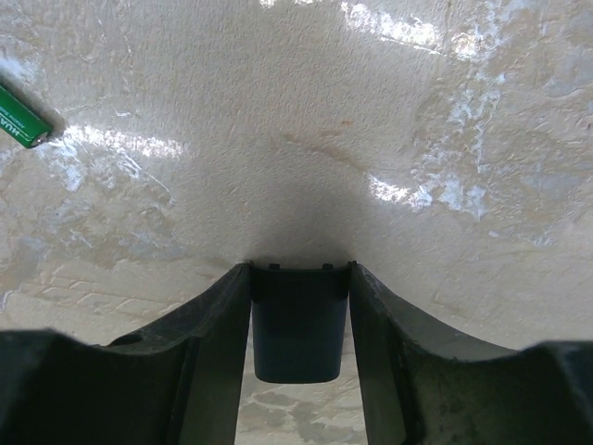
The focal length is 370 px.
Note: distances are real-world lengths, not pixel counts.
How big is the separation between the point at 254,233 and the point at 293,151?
0.036 m

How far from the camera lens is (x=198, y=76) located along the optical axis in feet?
0.388

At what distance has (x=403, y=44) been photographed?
115mm

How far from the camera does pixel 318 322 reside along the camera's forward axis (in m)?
0.151

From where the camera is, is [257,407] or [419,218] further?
[257,407]

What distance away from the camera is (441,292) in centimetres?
15.7

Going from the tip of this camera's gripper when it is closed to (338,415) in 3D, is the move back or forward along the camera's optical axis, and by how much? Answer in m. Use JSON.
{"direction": "forward", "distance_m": 0.042}

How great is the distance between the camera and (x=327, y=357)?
15.9cm

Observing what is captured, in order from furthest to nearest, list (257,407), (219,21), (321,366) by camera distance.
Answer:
(257,407)
(321,366)
(219,21)

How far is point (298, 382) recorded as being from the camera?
0.162m

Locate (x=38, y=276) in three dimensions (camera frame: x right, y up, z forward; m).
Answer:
(-0.111, -0.020, 0.150)

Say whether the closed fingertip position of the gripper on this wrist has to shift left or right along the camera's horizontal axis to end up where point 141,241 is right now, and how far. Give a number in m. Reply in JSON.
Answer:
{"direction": "left", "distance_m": 0.063}

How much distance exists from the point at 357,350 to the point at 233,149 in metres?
0.084

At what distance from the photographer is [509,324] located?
16.6cm

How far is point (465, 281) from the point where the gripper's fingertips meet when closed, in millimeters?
71

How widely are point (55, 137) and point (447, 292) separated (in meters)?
0.163

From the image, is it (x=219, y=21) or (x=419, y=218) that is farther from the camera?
(x=419, y=218)

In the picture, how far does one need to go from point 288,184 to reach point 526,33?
0.299 feet

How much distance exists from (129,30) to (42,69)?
0.032 metres

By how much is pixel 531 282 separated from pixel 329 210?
0.312ft

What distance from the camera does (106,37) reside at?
11.3cm

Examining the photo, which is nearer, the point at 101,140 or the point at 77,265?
the point at 101,140

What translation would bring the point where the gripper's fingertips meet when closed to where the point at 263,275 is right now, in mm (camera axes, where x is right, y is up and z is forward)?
(-14, -1, -8)

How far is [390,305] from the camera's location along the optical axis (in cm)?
9.7

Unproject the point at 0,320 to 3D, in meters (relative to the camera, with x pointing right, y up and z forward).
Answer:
(-0.134, -0.041, 0.160)

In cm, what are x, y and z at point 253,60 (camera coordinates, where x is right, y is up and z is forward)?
(-1.6, 5.4, 11.6)

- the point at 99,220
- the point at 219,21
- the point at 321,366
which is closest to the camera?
the point at 219,21
